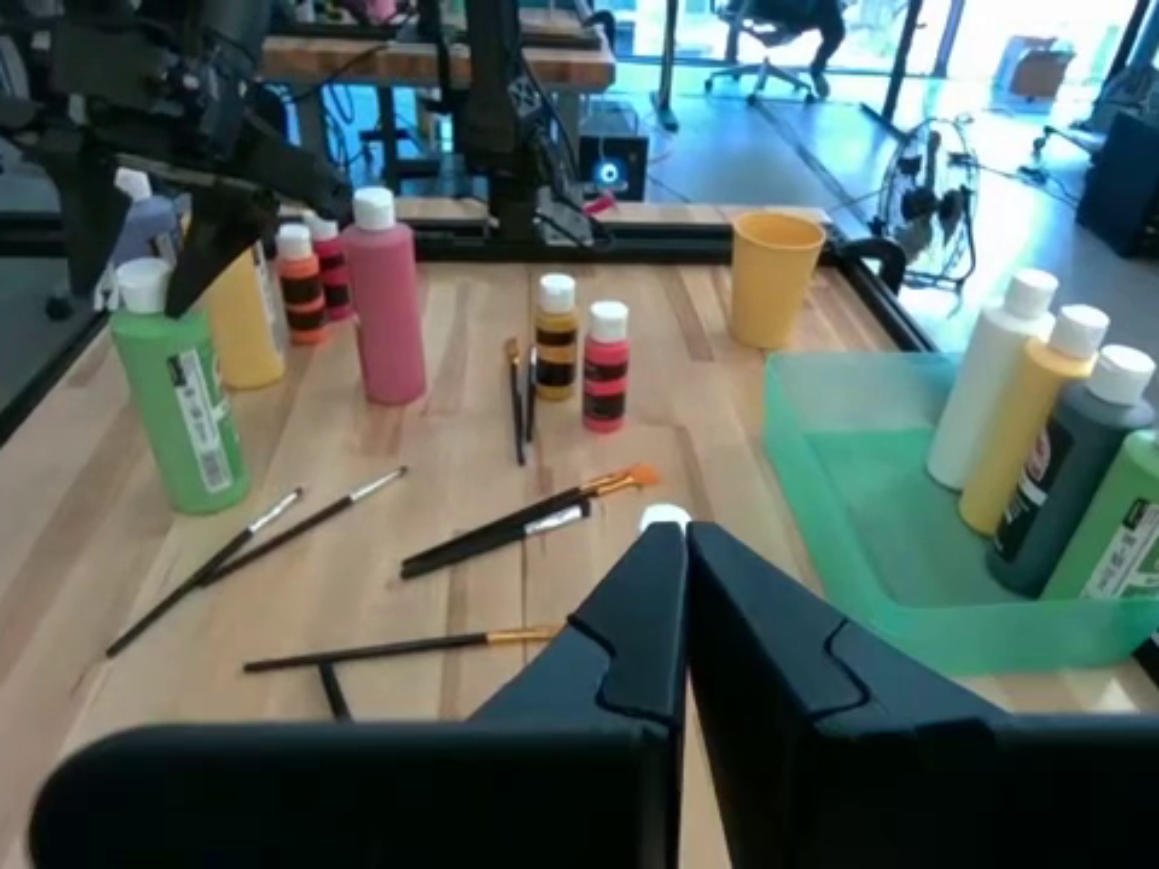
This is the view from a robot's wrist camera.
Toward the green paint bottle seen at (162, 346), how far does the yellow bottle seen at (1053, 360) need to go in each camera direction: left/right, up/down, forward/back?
51.2 cm to the left; 0.5 cm up; 3.0 cm back

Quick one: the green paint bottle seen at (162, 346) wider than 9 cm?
no

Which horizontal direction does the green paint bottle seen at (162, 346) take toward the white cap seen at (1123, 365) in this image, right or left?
right

